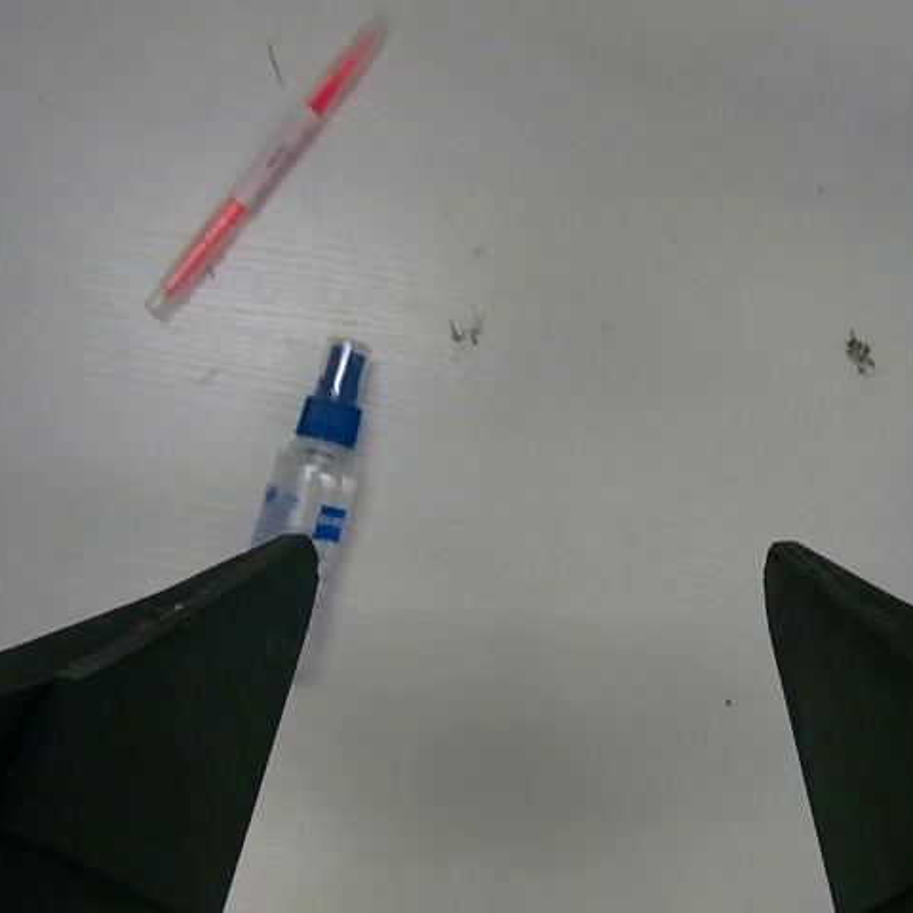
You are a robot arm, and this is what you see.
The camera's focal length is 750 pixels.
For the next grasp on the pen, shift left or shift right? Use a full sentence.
Aligning the TCP with the pen requires a shift to the left.
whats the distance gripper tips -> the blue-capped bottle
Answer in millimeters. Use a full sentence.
The blue-capped bottle sits 155 mm from the gripper's fingertips.
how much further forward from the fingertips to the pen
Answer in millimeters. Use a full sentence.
The gripper's remaining advance to be level with the pen is 220 mm.
